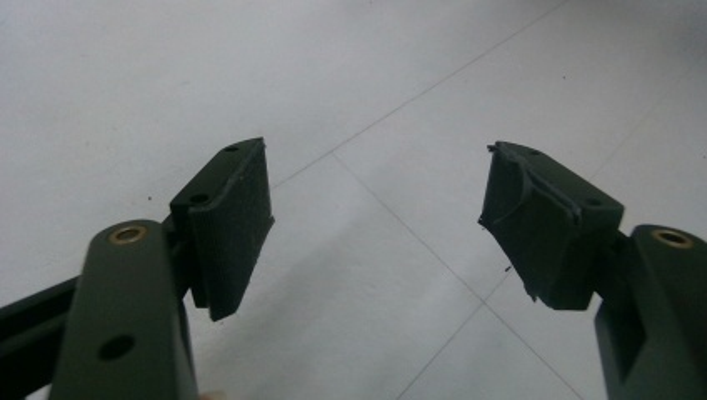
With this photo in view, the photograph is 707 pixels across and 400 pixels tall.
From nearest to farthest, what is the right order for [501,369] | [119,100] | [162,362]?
[162,362], [501,369], [119,100]

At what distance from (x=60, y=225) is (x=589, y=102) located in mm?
267

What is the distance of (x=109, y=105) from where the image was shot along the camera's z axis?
6.63 inches

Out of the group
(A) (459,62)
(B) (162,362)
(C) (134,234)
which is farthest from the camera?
(A) (459,62)

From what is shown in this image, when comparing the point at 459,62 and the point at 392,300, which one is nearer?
the point at 392,300

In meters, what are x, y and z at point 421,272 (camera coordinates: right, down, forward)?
(0.027, 0.029, 0.147)

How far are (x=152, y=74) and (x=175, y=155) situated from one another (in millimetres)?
54

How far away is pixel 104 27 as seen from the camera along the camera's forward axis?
0.637ft

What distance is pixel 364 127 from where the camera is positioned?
18.1 centimetres

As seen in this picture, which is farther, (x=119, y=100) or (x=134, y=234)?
(x=119, y=100)

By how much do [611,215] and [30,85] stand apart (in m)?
0.232

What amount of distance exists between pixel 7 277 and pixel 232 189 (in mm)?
106

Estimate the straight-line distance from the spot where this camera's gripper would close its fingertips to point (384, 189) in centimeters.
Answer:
5.8

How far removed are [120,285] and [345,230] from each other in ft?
0.319

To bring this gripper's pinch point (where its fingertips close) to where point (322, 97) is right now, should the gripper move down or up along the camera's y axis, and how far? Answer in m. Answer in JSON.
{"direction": "up", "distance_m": 0.049}

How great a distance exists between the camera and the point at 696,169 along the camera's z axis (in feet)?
0.631

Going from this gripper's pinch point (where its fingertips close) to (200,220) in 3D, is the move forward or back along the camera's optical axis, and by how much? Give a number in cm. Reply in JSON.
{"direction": "back", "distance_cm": 3.2}

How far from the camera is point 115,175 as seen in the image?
0.151 m

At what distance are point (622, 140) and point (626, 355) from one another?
17.5cm

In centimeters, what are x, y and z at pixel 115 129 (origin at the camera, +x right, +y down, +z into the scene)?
(-10.7, -3.2, 16.2)

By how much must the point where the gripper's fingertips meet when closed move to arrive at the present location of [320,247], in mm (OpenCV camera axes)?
(-18, 24, 39)

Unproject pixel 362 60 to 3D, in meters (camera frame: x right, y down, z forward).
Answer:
(0.005, -0.079, 0.205)

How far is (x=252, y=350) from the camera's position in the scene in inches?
4.93

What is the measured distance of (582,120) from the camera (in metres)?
0.200

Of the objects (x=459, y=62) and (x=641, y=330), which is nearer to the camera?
(x=641, y=330)

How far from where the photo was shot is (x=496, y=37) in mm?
230

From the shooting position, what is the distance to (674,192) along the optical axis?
0.183 m
